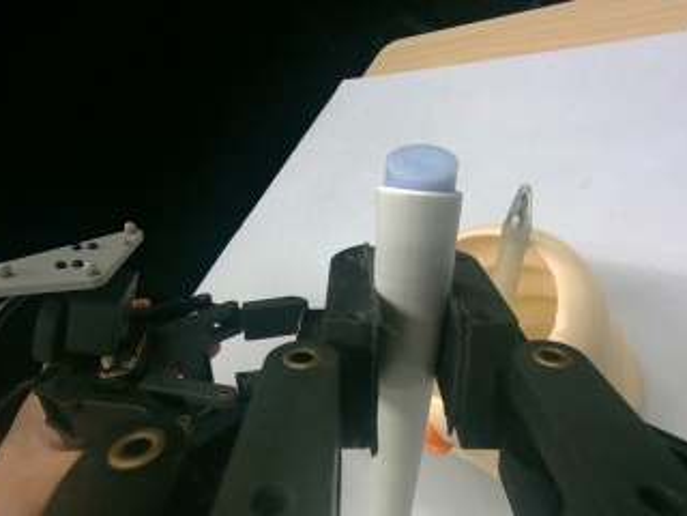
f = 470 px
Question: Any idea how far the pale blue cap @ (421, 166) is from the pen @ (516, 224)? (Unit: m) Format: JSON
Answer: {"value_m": 0.12}

